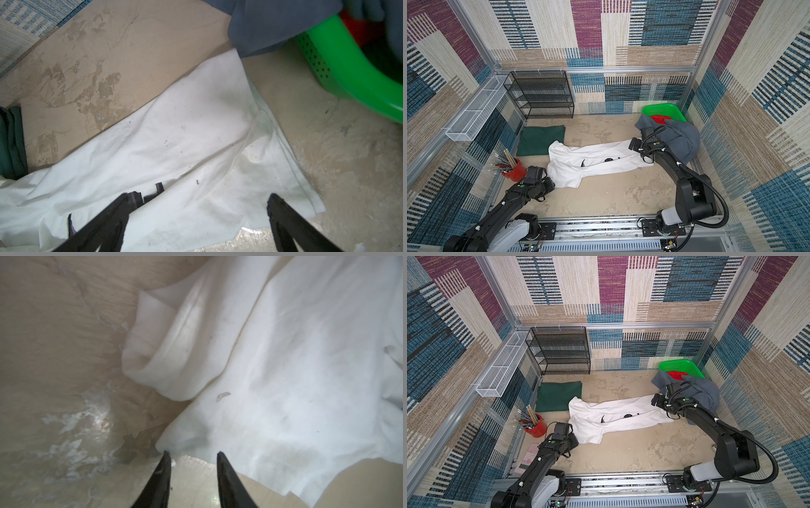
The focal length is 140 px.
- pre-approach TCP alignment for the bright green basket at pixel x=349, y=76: 9 cm to the right; 7 cm up
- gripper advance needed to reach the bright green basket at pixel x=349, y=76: 3 cm
